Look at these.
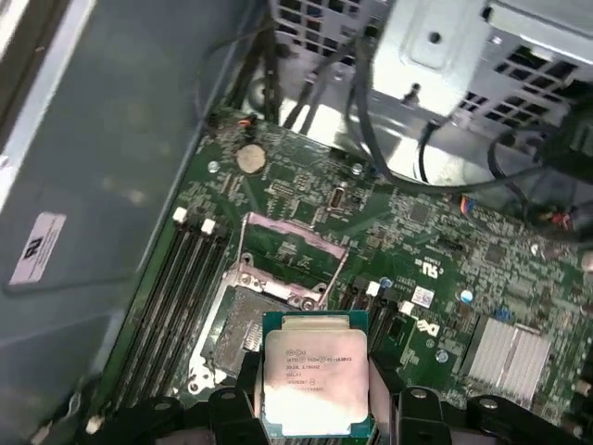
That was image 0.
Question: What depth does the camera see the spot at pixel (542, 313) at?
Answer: 24.7cm.

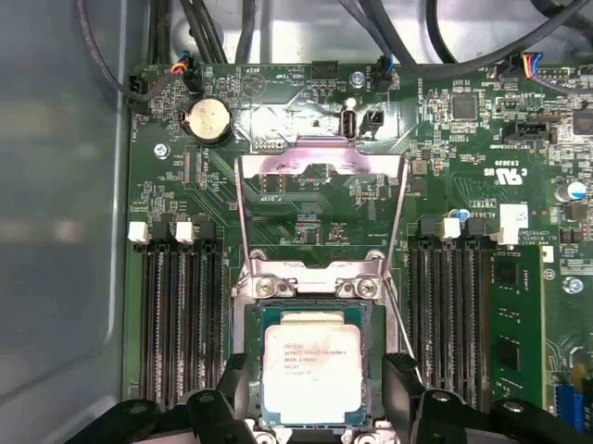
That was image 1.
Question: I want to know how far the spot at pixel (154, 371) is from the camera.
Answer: 17.0cm.

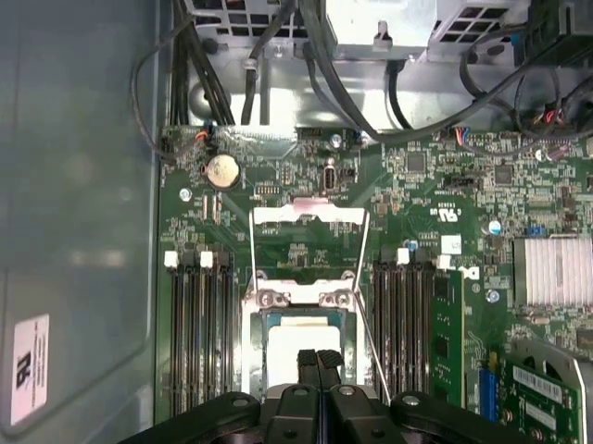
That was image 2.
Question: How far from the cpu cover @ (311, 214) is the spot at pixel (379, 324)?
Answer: 8.0cm.

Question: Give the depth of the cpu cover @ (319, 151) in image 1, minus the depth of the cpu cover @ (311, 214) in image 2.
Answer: -5.4cm.

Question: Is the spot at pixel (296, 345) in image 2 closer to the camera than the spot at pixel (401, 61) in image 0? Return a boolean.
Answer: False

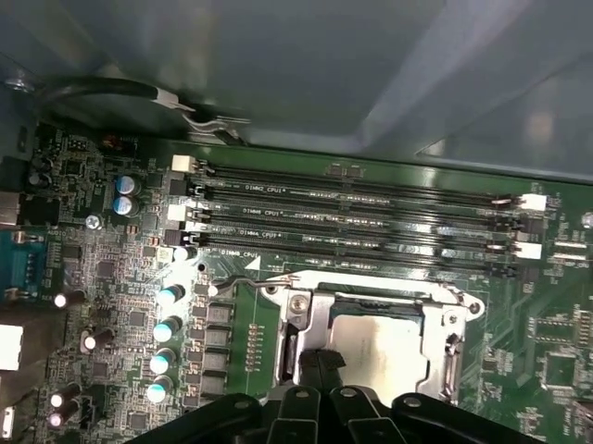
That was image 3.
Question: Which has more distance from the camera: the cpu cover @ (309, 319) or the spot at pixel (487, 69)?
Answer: The cpu cover @ (309, 319).

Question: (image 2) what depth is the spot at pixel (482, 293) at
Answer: 23.3cm.

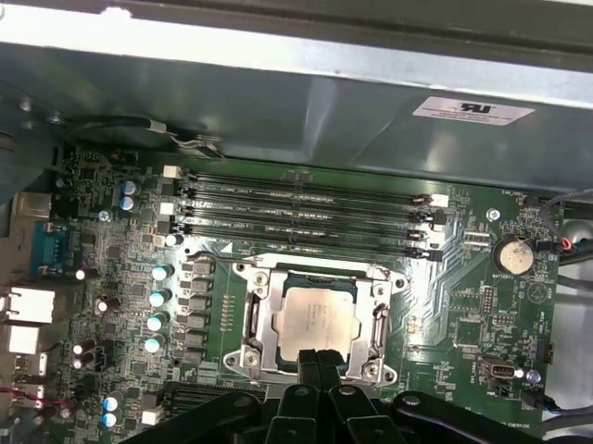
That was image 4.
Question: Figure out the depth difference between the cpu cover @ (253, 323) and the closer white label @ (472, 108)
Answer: 10.6cm.

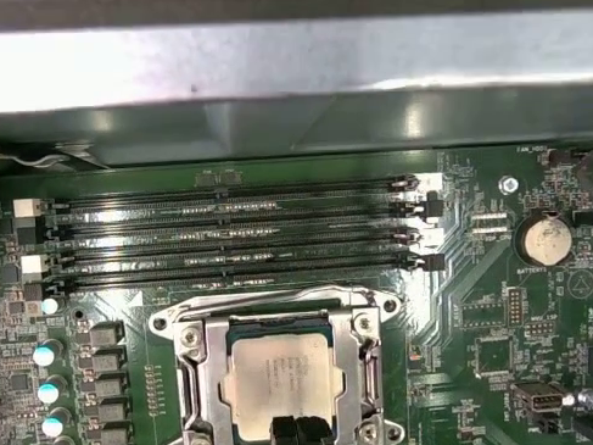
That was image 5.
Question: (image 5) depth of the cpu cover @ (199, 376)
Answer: 18.7cm.

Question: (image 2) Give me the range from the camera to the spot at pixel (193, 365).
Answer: 22.3cm.

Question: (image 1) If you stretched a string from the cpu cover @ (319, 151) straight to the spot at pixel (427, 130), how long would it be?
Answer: 5.3cm.

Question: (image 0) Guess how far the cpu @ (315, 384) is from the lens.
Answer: 15.3cm.

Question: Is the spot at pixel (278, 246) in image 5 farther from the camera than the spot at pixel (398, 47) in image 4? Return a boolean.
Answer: True

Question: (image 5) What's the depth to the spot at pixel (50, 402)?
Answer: 17.8cm.

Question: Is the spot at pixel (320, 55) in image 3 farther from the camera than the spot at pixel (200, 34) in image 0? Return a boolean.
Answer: False

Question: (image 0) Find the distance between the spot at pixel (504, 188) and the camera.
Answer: 26.7cm.

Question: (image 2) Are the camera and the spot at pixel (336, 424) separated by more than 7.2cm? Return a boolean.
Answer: True

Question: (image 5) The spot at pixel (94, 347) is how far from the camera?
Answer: 18.6cm.

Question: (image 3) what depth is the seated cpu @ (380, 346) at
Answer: 16.0cm.

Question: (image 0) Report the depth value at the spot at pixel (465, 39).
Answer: 17.9cm.

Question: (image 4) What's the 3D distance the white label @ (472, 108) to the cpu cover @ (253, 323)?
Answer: 15.8cm.

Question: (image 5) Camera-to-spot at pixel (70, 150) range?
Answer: 16.2cm.

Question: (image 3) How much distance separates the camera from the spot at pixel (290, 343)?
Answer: 16.3cm.

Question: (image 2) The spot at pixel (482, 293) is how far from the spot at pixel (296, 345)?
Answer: 12.3cm.

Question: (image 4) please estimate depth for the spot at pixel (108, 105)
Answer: 14.9cm.

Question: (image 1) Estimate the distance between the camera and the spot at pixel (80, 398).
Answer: 14.3cm.

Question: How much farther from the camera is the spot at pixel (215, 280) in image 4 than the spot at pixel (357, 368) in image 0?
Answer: 6.2cm.

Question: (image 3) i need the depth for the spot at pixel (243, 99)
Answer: 12.3cm.

